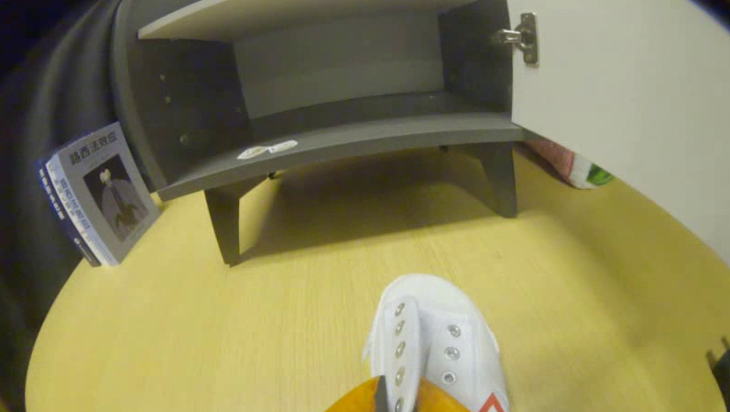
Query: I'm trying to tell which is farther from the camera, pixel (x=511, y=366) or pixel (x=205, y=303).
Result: Pixel (x=205, y=303)
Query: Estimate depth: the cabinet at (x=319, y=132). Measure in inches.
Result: Approx. 11.9 in
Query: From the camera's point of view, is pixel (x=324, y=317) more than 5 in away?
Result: Yep
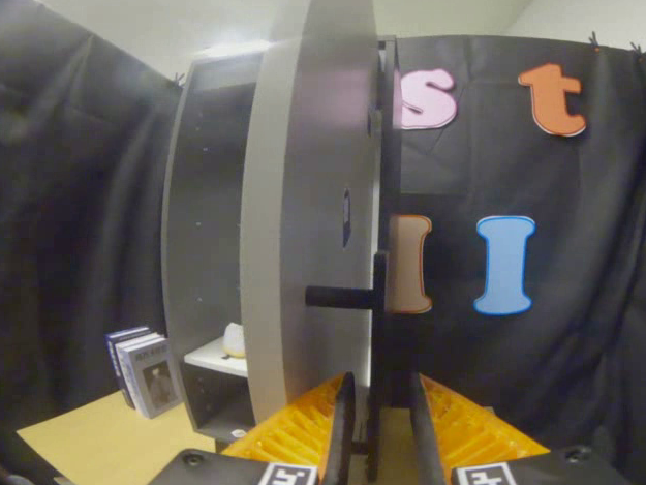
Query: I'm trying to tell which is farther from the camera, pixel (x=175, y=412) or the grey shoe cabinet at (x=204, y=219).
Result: Pixel (x=175, y=412)
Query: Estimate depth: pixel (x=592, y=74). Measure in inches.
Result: Approx. 25.5 in
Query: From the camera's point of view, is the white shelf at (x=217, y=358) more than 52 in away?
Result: Nope
